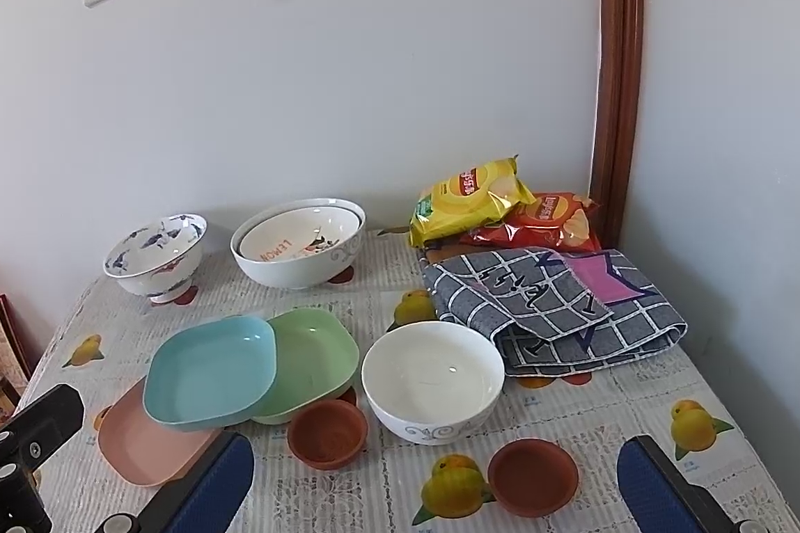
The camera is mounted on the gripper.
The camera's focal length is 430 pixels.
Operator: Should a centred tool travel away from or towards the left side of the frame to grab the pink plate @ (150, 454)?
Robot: Towards
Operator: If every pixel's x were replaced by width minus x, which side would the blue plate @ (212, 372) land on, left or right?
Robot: Right
